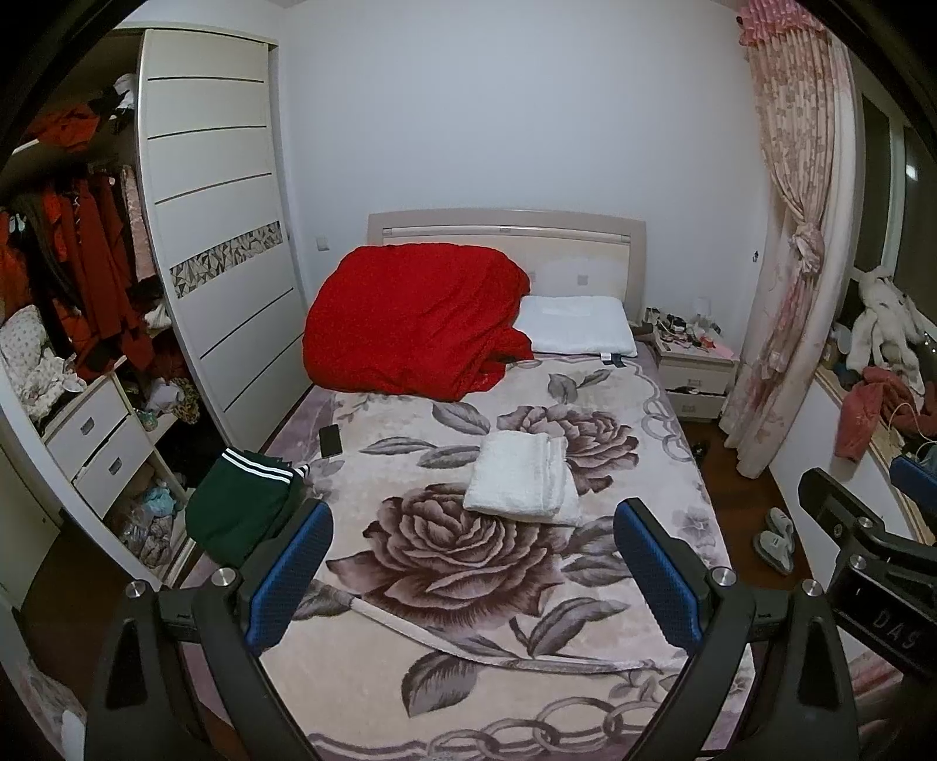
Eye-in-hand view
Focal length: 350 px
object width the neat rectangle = 24.4 cm
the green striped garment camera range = 67.4 cm
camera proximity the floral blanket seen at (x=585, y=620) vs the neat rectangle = the floral blanket
